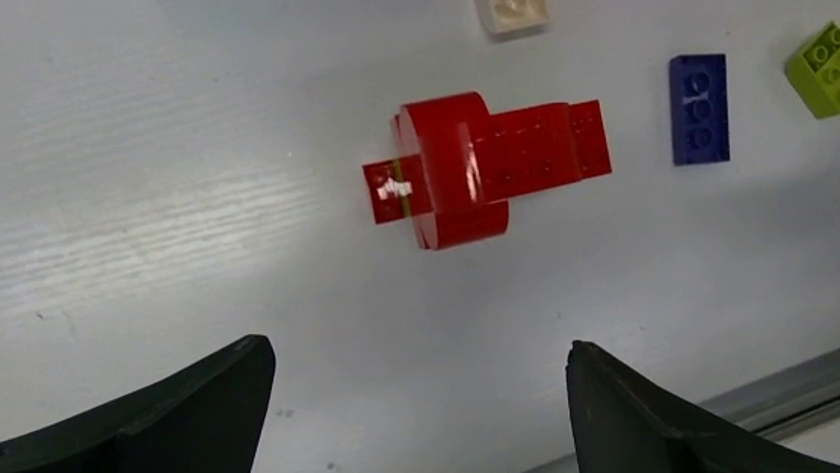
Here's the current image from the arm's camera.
(1) Would the dark blue brick located at column 700, row 89 mostly fit inside a crop of the image's right half?
Solution: yes
(2) If I crop a thin strip at a time from the right side, which of the yellow-green brick located at column 827, row 74 or the dark blue brick located at column 700, row 89 stays in the picture longer?
Solution: the dark blue brick
